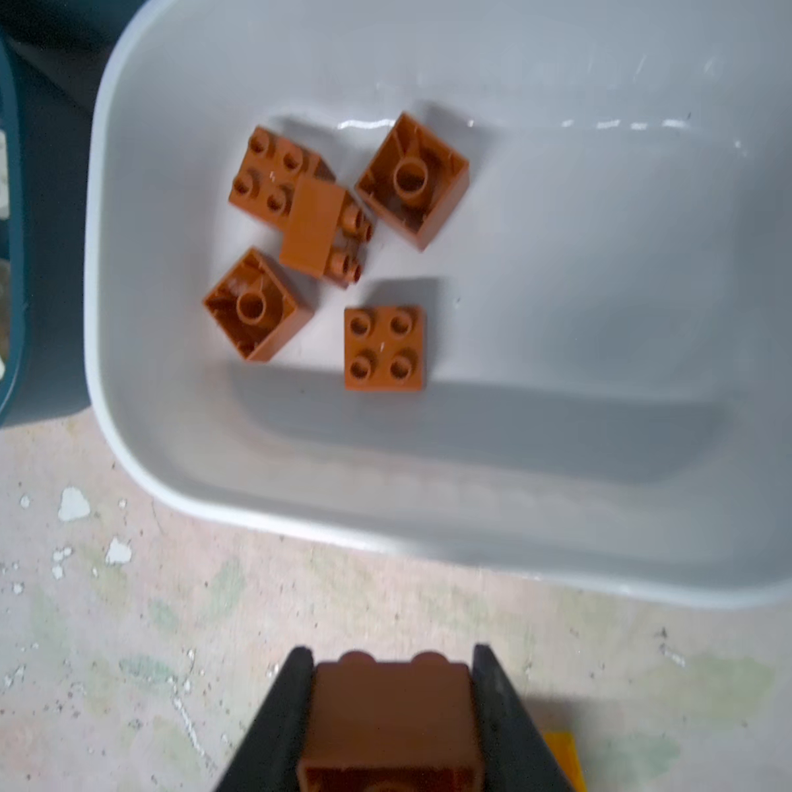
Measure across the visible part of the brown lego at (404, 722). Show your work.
Physical size ≈ 2.7 cm
Opposite edges: (307, 722), (476, 722)
Size in the image = 476 - 307 = 169 px
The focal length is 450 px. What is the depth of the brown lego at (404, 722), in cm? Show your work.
Distance from the camera = focal length * physical size / size in the image = 450 * 2.7 / 169 = 7.2 cm
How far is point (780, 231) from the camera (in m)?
0.16
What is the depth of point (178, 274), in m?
0.19
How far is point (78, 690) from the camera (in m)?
0.25
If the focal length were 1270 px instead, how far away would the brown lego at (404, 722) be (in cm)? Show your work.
Distance from the camera = focal length * physical size / size in the image = 1270 * 2.7 / 169 = 20.3 cm
